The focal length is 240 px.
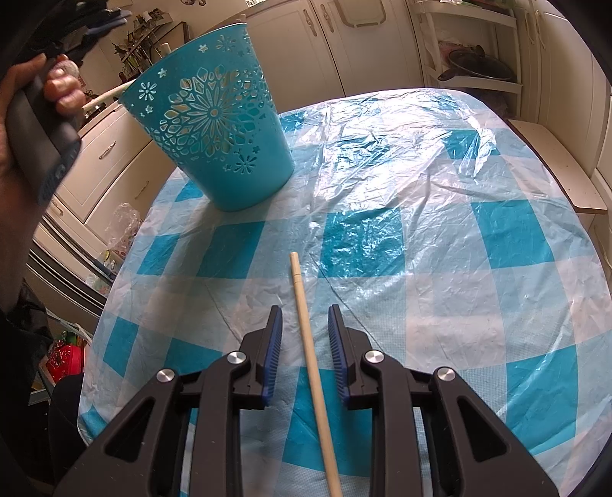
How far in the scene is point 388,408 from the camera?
0.054m

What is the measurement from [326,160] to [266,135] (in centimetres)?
6.9

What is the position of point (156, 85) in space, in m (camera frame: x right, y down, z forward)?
(-0.101, -0.116, 0.102)

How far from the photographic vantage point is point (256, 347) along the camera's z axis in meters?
0.086

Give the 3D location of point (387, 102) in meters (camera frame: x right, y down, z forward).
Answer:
(0.114, -0.218, 0.266)

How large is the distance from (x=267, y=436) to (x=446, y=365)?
101 mm

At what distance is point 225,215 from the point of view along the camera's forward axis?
0.743 feet

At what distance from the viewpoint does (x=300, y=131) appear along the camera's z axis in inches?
11.13

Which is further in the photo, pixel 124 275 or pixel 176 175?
pixel 176 175

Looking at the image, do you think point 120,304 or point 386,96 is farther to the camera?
point 386,96

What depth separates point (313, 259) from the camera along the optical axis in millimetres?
160

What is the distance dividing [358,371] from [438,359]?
0.177 ft

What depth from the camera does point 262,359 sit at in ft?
0.258

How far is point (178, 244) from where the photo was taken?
0.748ft

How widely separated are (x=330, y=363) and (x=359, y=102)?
13.29 inches

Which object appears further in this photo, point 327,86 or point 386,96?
point 327,86

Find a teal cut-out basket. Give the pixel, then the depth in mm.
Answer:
(214,119), 142 mm

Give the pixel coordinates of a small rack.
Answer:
(474, 65)

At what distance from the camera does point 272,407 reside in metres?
0.109
